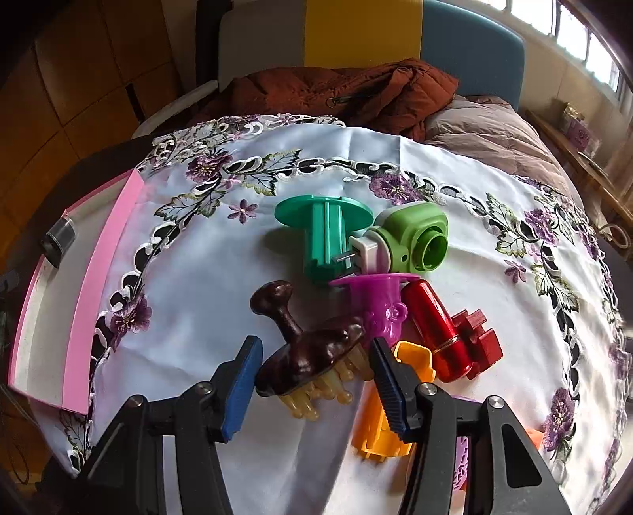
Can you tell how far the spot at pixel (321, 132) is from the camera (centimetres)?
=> 29.3
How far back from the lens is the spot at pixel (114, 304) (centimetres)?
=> 17.2
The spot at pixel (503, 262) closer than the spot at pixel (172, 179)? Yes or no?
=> yes
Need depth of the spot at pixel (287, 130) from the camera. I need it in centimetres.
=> 29.6
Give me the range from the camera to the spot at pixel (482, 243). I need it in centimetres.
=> 19.4
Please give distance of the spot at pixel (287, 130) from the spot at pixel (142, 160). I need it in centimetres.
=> 27.2
